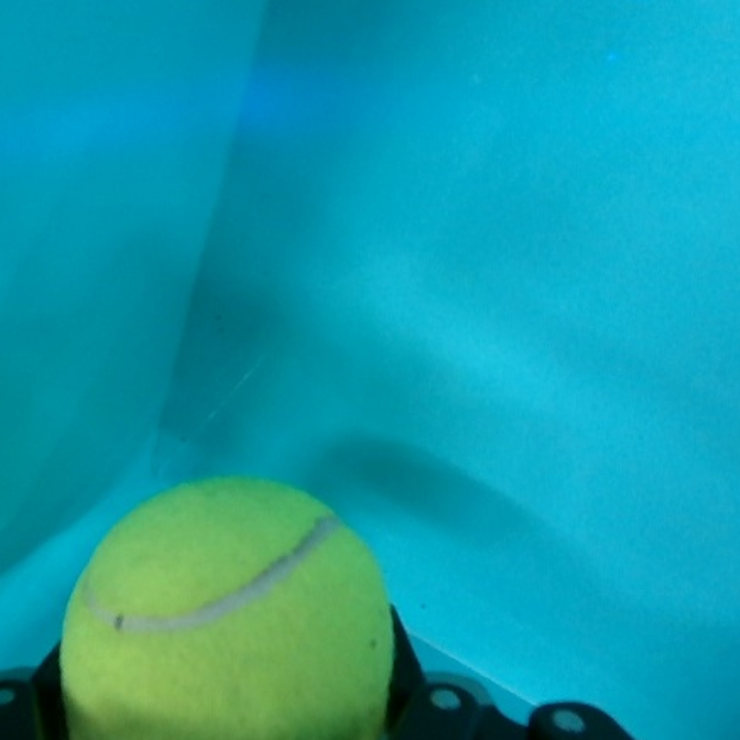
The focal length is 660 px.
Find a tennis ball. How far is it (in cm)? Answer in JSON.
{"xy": [227, 647], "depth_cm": 10.6}
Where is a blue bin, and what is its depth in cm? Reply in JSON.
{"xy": [457, 262], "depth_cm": 13.7}
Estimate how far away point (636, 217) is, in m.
0.119
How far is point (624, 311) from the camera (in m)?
0.129
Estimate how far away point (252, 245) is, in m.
0.154
